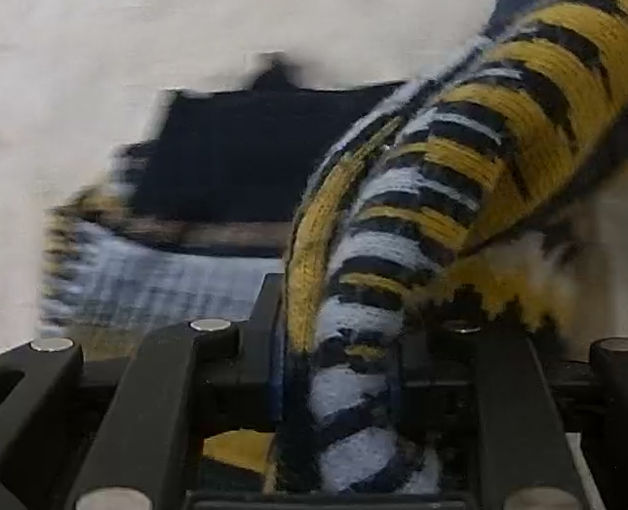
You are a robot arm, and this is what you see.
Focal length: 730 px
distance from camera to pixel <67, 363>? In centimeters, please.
about 9.0 centimeters

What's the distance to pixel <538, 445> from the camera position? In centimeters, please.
about 7.1 centimeters

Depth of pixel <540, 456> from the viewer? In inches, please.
about 2.7 inches

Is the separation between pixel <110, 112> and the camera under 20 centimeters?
no

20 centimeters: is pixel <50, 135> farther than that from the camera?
yes

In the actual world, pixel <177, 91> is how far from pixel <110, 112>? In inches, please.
about 2.8 inches

